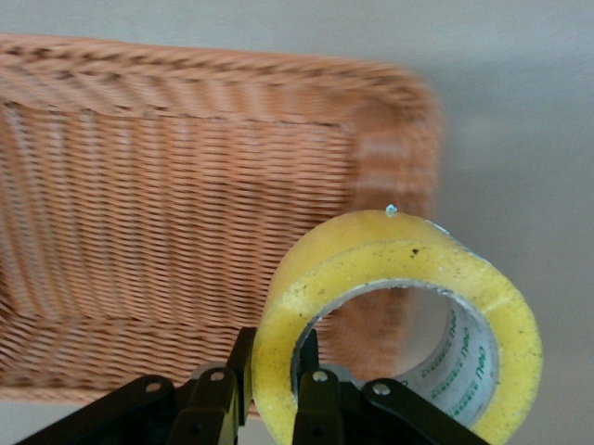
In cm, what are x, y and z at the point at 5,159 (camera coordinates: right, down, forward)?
(-20.6, -4.7, 25.0)

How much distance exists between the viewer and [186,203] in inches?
10.31

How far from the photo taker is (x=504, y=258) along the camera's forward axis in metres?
0.28

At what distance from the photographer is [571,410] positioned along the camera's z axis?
1.121 ft

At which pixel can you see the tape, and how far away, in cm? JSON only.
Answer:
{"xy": [390, 259], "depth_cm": 12.1}

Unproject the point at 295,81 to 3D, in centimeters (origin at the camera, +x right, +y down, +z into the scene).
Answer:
(-0.2, -7.2, 17.8)

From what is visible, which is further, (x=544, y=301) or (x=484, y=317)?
(x=544, y=301)

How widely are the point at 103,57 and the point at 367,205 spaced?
0.560 ft

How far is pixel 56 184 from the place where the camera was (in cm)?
25.6

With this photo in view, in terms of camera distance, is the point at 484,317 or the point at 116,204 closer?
the point at 484,317

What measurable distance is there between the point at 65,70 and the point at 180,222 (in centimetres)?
11.9

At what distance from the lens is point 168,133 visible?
24.1 cm

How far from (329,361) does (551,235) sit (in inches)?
7.82

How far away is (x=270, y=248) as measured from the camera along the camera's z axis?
0.901 feet

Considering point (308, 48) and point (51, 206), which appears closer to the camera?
point (308, 48)

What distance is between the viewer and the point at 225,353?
0.952 ft

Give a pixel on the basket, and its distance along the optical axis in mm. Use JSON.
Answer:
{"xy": [168, 185], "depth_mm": 257}

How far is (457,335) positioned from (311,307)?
8.4 cm

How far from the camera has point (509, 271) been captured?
11.20 inches
